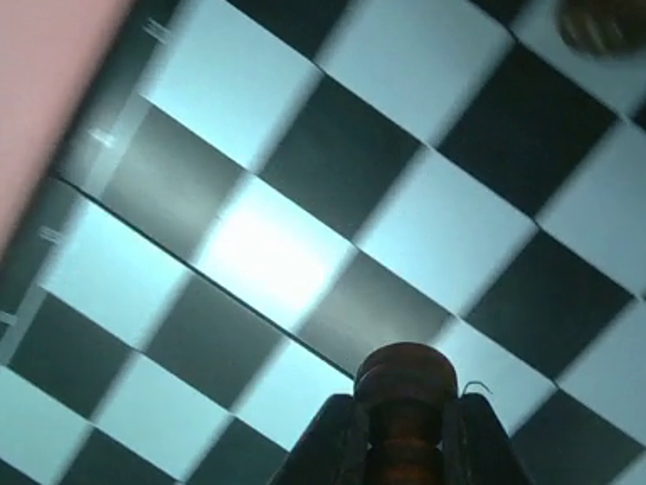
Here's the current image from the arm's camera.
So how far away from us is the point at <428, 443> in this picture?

8.6 centimeters

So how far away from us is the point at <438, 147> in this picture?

15.2 centimeters

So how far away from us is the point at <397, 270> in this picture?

16.5 centimeters

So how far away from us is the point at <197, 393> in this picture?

19.4 centimeters

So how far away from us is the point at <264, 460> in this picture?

19.7 centimeters

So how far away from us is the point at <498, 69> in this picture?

14.2 centimeters

